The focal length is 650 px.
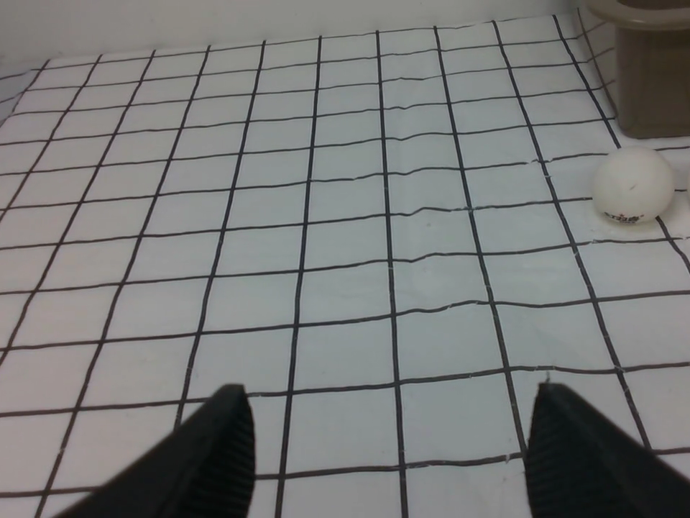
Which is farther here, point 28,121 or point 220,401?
point 28,121

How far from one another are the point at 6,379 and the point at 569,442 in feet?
0.949

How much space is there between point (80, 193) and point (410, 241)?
21.6cm

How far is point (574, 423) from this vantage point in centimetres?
9.6

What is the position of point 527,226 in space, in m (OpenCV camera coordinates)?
(0.099, -0.018, 0.347)

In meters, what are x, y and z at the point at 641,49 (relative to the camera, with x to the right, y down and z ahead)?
(0.158, -0.112, 0.342)

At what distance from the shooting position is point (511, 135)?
1.360 ft

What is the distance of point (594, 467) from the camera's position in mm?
86

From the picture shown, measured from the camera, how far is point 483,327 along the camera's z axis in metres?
0.298

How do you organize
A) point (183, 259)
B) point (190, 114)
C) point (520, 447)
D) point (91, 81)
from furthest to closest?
1. point (91, 81)
2. point (190, 114)
3. point (183, 259)
4. point (520, 447)

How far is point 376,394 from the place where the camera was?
278mm

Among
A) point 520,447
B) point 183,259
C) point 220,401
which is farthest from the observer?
point 183,259

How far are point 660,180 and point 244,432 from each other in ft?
0.917

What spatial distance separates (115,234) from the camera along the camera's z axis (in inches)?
15.18

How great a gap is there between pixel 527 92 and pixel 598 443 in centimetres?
39.9

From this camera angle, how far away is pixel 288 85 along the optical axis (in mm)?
500

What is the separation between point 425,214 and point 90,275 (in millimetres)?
187

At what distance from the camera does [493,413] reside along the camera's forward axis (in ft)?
0.866

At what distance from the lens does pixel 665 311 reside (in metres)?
0.292

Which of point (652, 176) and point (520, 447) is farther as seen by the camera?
point (652, 176)

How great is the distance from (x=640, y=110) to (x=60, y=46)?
0.468 metres

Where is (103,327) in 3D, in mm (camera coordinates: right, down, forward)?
(-119, 34, 329)
